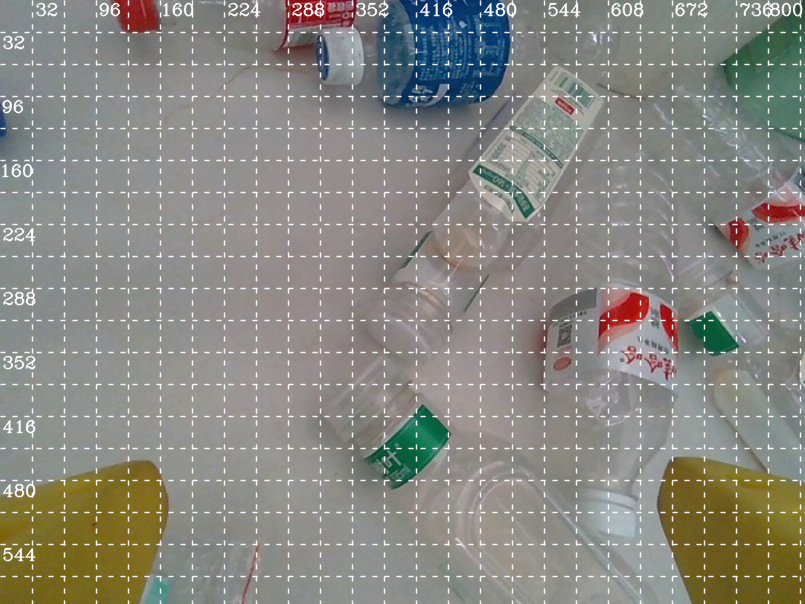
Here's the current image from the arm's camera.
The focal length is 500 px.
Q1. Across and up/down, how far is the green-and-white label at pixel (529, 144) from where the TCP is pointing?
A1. Right by 6.4 cm, up by 3.3 cm

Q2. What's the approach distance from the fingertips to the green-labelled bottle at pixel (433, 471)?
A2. 8.5 cm

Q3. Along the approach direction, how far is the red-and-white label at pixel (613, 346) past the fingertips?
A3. 14.0 cm

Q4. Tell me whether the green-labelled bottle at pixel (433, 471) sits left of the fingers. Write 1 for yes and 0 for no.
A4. 0

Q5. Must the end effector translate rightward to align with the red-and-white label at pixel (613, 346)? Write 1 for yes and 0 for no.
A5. 1

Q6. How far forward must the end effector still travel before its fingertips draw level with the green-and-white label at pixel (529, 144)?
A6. 20.6 cm

